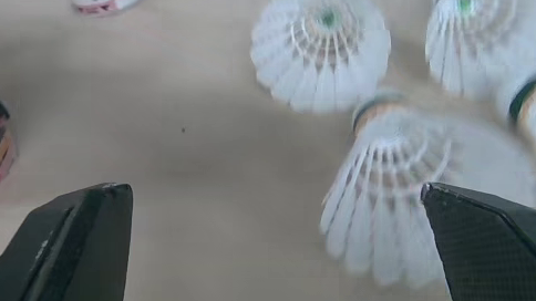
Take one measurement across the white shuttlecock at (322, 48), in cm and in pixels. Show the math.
Actual span ≈ 7.1 cm
Endpoints: (251, 48), (389, 48)
Apparent span = 389 - 251 = 138 px
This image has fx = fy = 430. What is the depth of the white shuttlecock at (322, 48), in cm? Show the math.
Distance = focal length × actual span / apparent span = 430 × 7.1 / 138 = 22.1 cm
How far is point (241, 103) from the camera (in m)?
0.226
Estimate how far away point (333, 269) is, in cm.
15.2
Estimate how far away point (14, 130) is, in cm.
25.3
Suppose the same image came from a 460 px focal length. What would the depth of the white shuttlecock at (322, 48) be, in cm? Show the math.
Distance = focal length × actual span / apparent span = 460 × 7.1 / 138 = 23.7 cm
